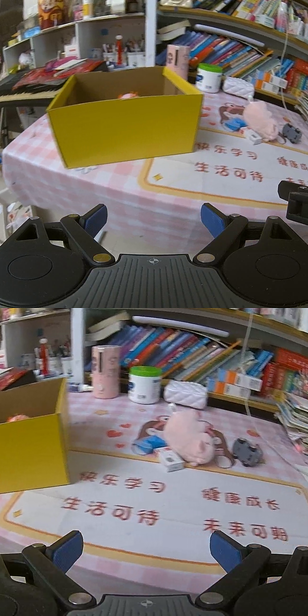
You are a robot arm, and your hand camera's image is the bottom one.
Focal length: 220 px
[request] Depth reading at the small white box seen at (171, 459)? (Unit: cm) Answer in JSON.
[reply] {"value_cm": 38.4}
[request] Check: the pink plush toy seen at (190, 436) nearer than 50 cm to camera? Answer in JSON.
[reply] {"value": true}
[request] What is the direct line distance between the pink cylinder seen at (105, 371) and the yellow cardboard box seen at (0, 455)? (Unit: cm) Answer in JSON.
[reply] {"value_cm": 43.6}
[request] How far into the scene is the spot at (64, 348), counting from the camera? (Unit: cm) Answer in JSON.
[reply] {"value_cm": 84.0}
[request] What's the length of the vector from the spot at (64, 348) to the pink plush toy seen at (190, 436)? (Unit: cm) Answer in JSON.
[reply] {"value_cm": 79.2}
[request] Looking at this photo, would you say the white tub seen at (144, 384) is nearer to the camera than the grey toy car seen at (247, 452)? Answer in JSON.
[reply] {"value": false}
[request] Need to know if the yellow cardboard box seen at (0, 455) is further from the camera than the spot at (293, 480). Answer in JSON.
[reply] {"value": false}
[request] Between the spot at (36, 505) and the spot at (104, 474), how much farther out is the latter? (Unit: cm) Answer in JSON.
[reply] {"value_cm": 7.2}
